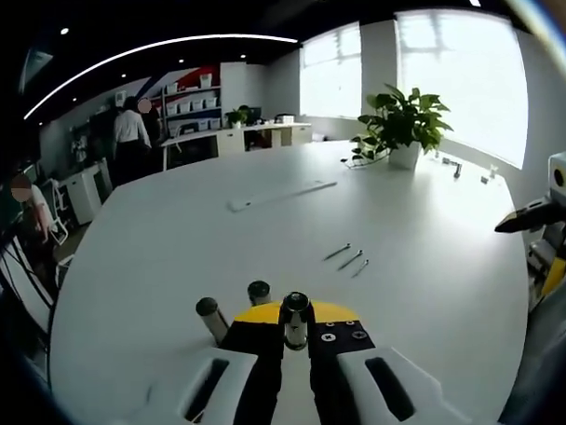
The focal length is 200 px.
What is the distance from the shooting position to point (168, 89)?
3.572 metres

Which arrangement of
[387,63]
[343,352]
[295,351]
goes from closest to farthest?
[343,352], [295,351], [387,63]

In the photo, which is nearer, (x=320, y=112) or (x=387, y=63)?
(x=387, y=63)

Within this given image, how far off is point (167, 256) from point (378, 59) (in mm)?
3151

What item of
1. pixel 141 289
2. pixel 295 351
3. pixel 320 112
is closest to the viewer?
pixel 295 351

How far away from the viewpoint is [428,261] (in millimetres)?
246

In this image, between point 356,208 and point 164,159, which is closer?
point 356,208

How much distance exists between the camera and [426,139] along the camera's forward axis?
0.555 meters

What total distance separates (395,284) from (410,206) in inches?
10.74

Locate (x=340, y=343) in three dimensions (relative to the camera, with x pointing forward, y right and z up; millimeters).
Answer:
(65, 23, -53)

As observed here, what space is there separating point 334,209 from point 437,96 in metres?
0.638

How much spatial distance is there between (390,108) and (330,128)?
2955mm

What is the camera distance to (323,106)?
337.5 centimetres

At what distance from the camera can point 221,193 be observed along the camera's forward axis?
0.504 metres

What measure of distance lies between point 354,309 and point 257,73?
5941 millimetres

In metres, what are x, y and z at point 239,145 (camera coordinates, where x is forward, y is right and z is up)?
(2.695, -0.629, 0.960)

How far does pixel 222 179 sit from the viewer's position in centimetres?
60.8

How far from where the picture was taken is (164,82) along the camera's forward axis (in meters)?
3.624

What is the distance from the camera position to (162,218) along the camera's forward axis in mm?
400

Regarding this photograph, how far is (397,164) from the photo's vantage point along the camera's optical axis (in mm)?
724

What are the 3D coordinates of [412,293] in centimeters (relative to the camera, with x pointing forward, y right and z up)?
(20.1, 16.8, -10.5)

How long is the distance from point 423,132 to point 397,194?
0.338m

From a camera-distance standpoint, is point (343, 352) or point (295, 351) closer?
point (343, 352)
